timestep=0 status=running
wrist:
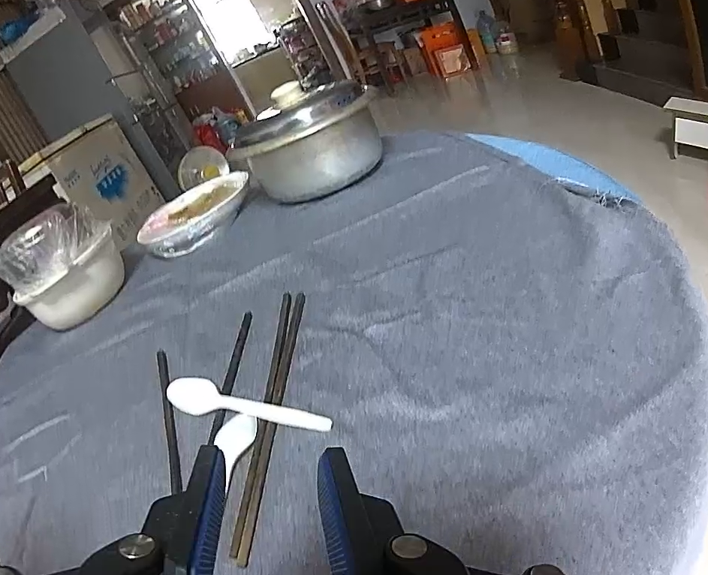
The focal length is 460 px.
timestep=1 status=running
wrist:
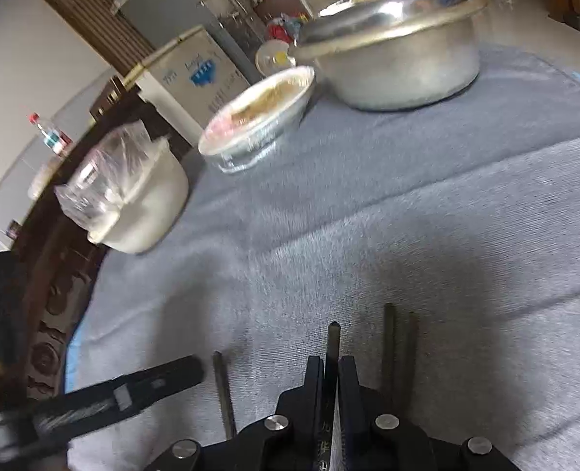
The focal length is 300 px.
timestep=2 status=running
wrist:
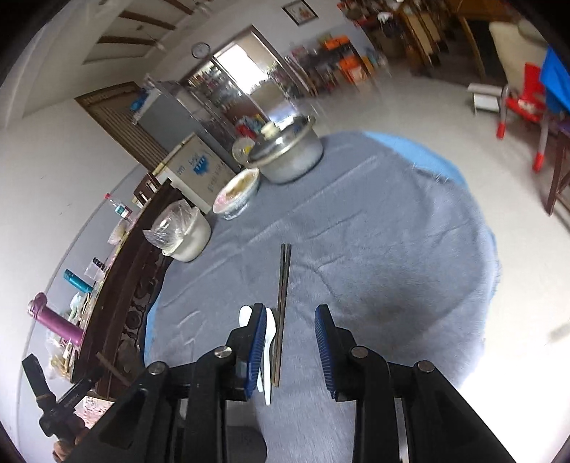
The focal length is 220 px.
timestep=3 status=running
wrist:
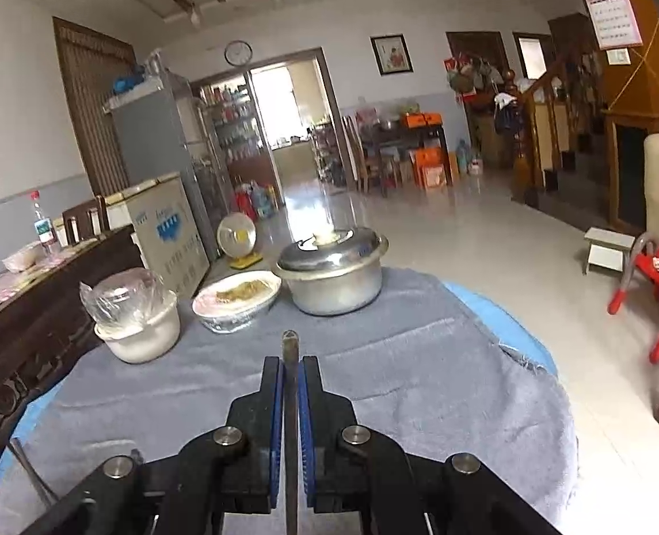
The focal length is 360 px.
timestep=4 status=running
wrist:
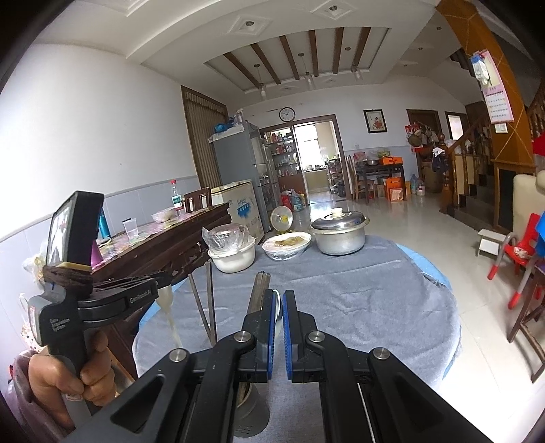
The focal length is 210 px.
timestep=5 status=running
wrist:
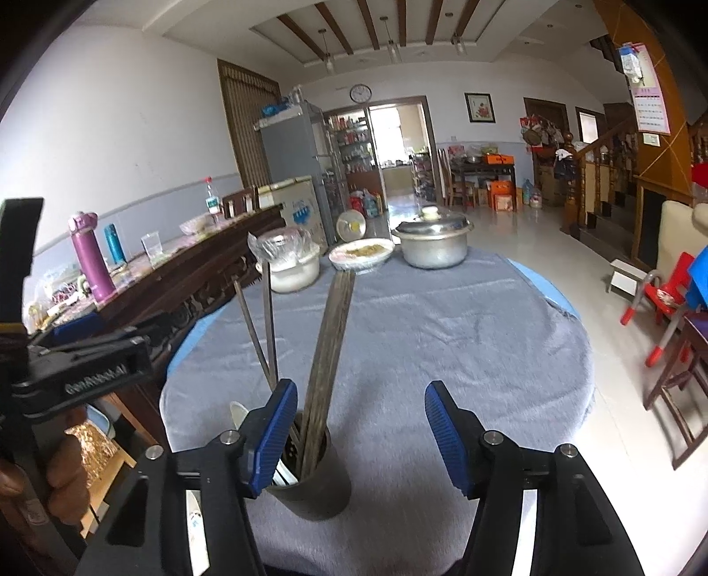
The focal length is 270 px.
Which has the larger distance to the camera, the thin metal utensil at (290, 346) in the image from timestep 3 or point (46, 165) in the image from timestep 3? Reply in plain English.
The more distant is point (46, 165) in the image from timestep 3.

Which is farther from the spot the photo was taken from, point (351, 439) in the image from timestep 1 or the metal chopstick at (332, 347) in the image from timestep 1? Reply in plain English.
The metal chopstick at (332, 347) in the image from timestep 1, I'd say.

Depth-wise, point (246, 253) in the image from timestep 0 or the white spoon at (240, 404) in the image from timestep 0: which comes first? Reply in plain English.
The white spoon at (240, 404) in the image from timestep 0 is closer to the camera.

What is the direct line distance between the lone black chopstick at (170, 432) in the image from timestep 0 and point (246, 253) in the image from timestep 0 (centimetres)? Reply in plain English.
They're about 26.3 centimeters apart.

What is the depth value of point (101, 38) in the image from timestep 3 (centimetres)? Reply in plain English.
242.9 centimeters from the camera.

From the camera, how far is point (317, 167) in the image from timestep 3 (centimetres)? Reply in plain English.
I'd estimate 500.2 centimeters.

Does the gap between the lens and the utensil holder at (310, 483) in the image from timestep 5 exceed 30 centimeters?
No.

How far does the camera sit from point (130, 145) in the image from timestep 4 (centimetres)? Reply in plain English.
Somewhere near 150.1 centimeters.

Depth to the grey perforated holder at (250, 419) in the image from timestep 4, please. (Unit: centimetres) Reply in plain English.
I'd say 18.3 centimeters.

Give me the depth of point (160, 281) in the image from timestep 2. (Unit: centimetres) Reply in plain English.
Its depth is about 72.5 centimeters.

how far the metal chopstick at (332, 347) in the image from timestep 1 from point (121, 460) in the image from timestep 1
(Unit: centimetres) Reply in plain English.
It comes to 28.5 centimeters.

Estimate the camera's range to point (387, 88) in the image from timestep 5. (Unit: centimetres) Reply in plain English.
I'd estimate 342.8 centimeters.

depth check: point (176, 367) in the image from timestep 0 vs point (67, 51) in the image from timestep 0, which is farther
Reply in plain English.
Point (67, 51) in the image from timestep 0 is farther.

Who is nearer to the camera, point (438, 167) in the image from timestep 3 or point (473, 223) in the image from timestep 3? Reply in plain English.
Point (473, 223) in the image from timestep 3 is nearer the lens.

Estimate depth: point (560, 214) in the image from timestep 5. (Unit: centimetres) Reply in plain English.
That's 311.2 centimeters.

